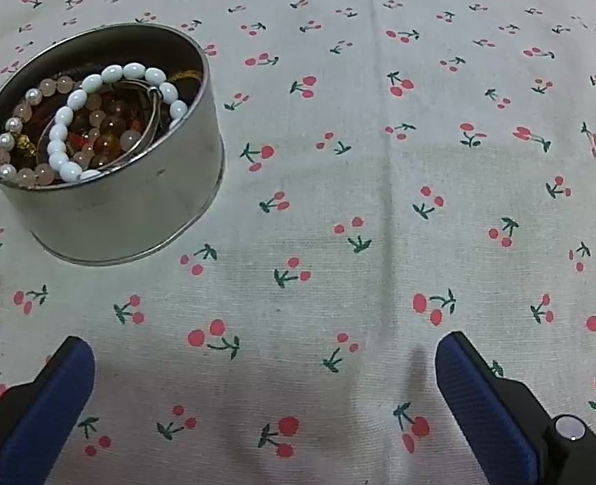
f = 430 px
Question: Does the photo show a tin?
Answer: yes

